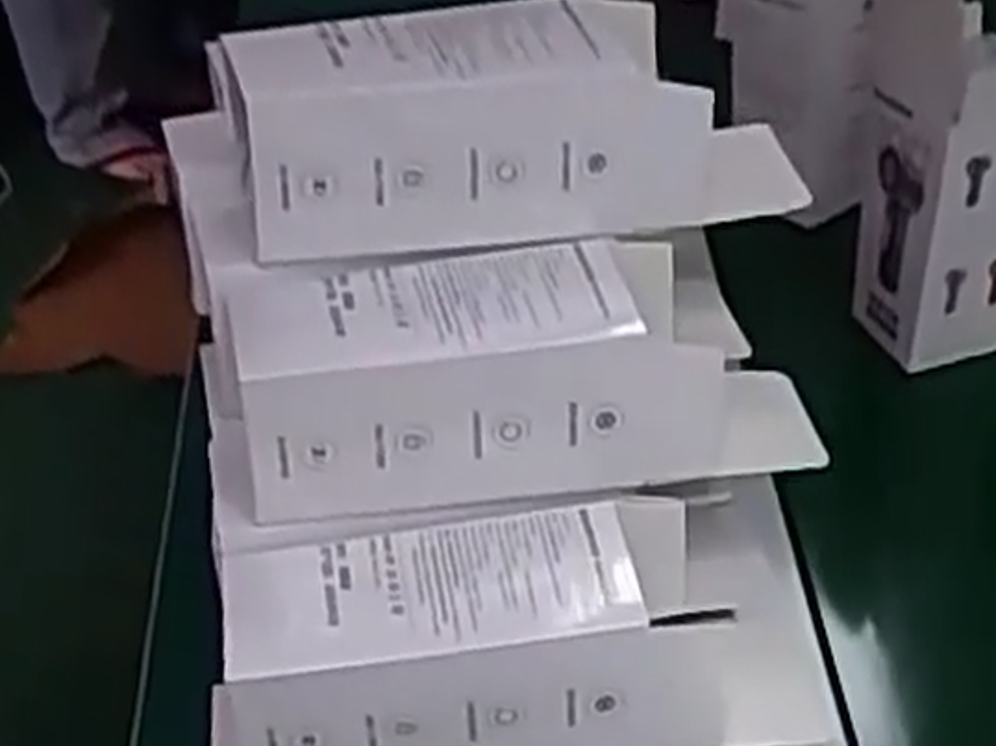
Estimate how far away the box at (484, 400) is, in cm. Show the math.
Edges: (245, 444), (791, 384)
Actual span ≈ 23.2 cm
Span in the image = √((791 - 245)² + (444 - 384)²) = 549 px
Focal length ≈ 1480 px
Distance from the camera = focal length · actual span / span in the image = 1480 · 23.2 / 549 = 62.5 cm
